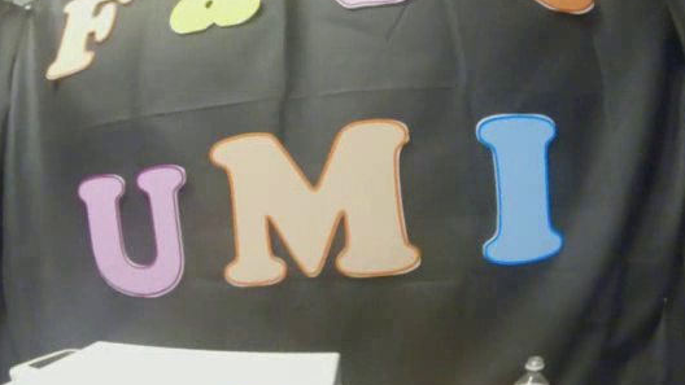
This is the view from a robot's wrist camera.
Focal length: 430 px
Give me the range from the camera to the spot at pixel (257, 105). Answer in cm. 79.5 cm
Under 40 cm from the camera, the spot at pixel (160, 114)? no
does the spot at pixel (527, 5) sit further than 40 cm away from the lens yes
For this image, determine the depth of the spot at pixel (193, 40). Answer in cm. 81.9 cm
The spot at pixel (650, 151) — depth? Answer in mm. 682 mm
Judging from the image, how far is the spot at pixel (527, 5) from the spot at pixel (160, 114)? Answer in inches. 32.6 in
